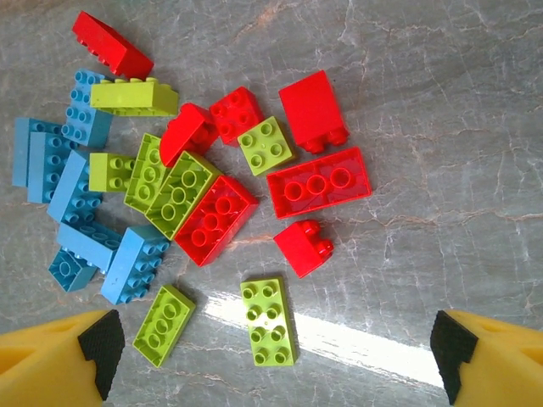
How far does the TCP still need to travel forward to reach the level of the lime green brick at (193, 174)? Around 17.2 cm to go.
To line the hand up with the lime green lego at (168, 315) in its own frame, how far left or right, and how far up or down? The in-plane displacement from the gripper axis to the lime green lego at (168, 315) amounts to 8.8 cm left and 13.2 cm down.
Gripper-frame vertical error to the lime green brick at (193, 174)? The up/down move of the end effector in its own frame that lines it up with the lime green brick at (193, 174) is 2.2 cm down.
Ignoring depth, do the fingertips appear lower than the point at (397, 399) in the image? No.
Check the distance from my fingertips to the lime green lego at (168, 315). About 20.9 cm from the lime green lego at (168, 315).
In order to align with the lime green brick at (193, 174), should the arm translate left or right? Left.
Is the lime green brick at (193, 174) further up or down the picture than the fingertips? The lime green brick at (193, 174) is further up in the picture.
